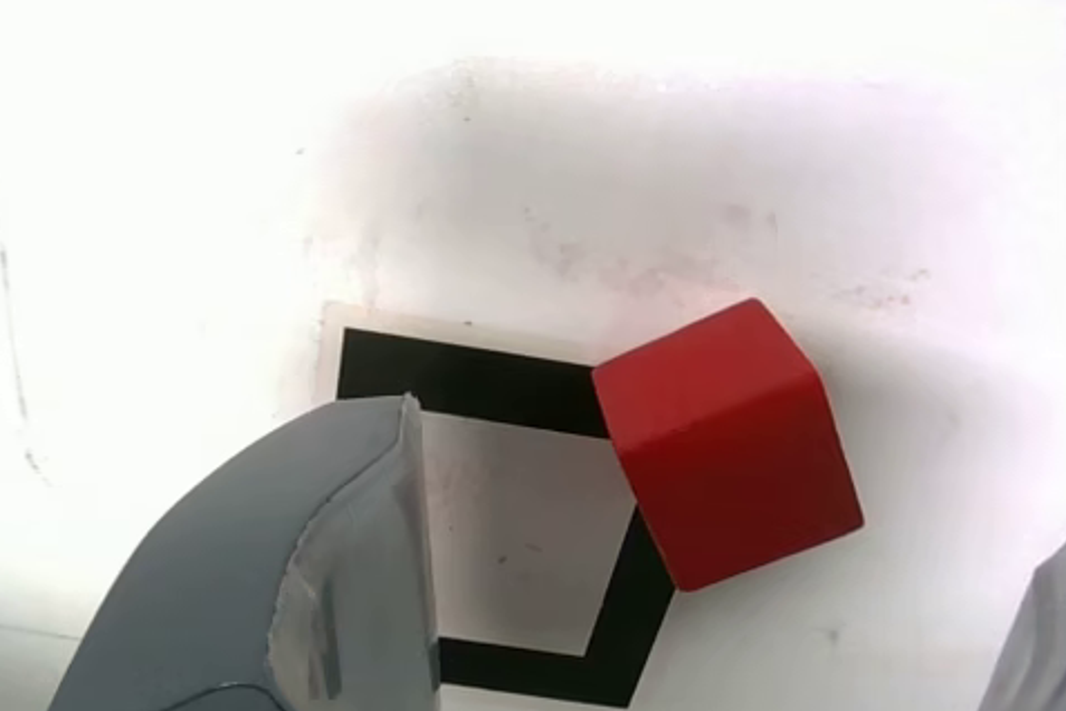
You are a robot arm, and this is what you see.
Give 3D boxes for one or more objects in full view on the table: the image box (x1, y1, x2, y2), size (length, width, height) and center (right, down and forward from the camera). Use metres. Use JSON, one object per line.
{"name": "red cube", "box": [594, 300, 863, 590], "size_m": [0.041, 0.039, 0.041], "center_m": [0.039, 0.017, 0.197]}

